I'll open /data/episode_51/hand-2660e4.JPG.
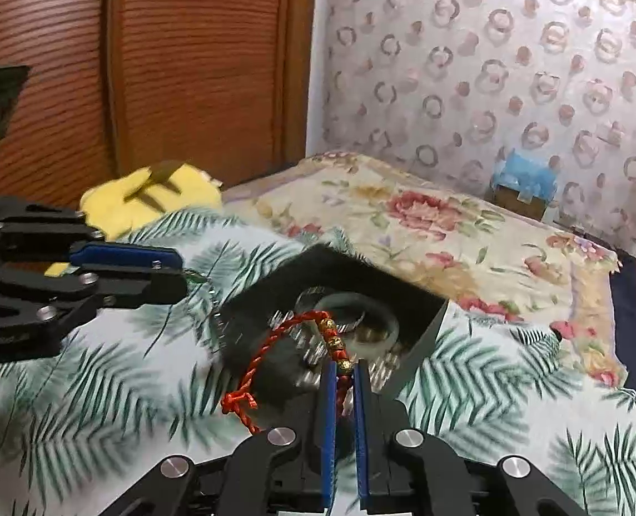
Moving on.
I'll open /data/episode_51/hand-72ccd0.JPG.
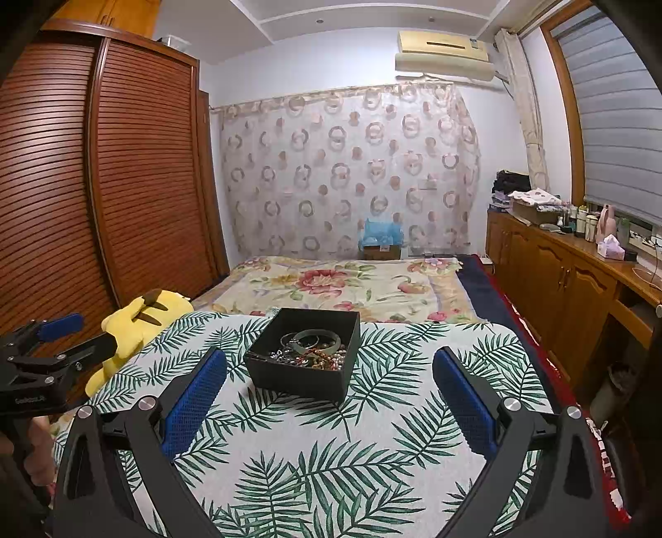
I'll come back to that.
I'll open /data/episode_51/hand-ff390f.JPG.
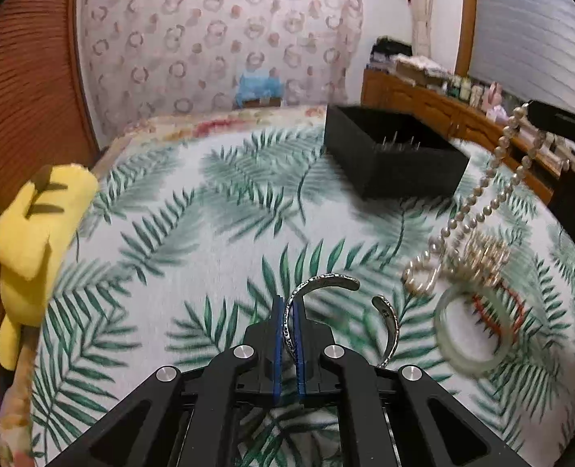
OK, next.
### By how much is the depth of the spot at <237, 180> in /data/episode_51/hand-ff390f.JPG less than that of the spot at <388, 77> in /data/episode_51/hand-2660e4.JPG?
5.4 feet

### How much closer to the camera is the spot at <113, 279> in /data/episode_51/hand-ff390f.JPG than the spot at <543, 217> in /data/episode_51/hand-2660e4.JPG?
4.8 feet

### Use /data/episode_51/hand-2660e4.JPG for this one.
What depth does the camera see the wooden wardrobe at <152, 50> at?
2.5 feet

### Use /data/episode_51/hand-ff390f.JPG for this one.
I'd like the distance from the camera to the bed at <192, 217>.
0.7 feet

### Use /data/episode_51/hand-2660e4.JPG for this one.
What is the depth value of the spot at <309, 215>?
3.5 feet

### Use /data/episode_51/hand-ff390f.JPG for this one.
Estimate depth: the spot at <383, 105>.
5.9 feet

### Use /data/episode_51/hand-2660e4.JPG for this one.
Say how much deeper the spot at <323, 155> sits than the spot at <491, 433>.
4.2 feet

